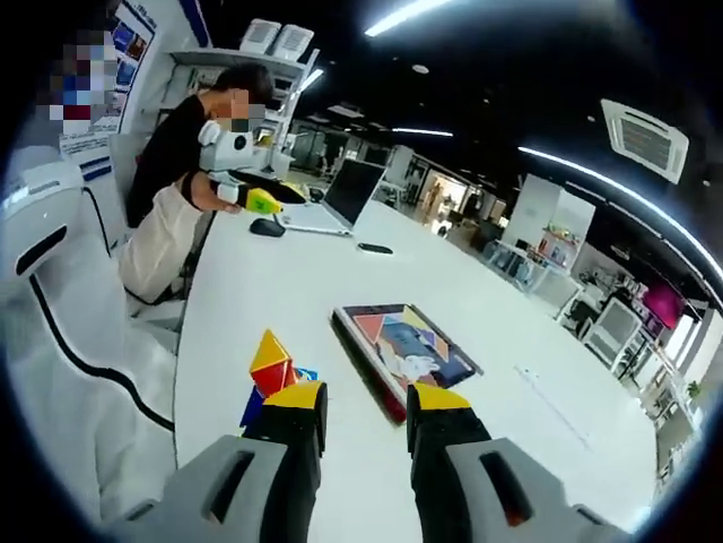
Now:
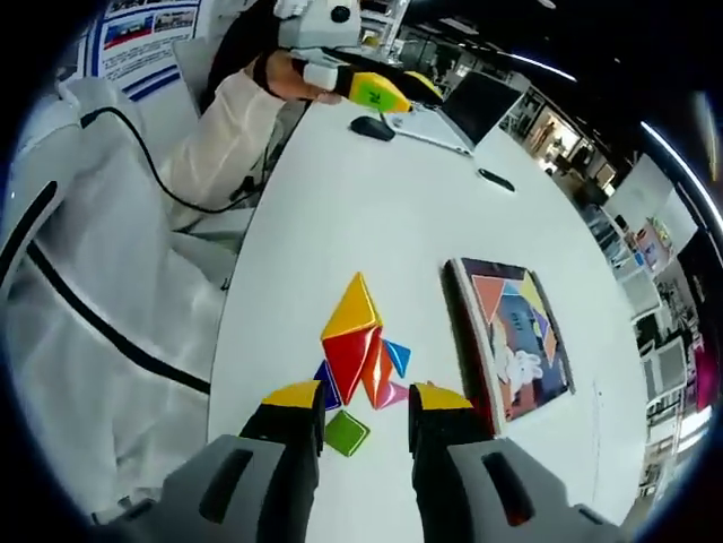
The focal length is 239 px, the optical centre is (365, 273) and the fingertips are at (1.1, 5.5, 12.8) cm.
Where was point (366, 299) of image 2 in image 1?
[276, 344]
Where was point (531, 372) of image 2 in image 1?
[426, 367]
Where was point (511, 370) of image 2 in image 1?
[404, 369]
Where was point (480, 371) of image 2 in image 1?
[378, 376]
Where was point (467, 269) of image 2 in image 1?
[348, 313]
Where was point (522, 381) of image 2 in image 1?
[419, 374]
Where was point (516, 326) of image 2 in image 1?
[402, 341]
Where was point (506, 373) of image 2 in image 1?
[400, 372]
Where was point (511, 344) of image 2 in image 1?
[399, 353]
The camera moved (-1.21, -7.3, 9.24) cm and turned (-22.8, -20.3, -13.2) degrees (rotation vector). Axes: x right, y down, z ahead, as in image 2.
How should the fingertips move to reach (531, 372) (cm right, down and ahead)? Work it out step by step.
In image 1: (426, 367)
Lens distortion: too large to triangulate
Depth by eye ~ 20.6 cm
Right of the camera ~ 18.9 cm
Down from the camera ~ 11.3 cm
Offset = (right, down, depth) - fingertips = (18.9, 11.3, 20.6) - (1.1, 5.5, 12.8) = (17.8, 5.8, 7.8) cm
If I closed now, would that point be between the fingertips? no
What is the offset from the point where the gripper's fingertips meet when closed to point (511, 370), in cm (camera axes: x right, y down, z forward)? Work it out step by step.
In image 1: (404, 369)
Lens distortion: too large to triangulate
Depth by eye ~ 20.3 cm
Right of the camera ~ 15.4 cm
Down from the camera ~ 10.3 cm
Offset = (right, down, depth) - fingertips = (15.4, 10.3, 20.3) - (1.1, 5.5, 12.8) = (14.3, 4.8, 7.5) cm
If I closed now, would that point be between the fingertips? no
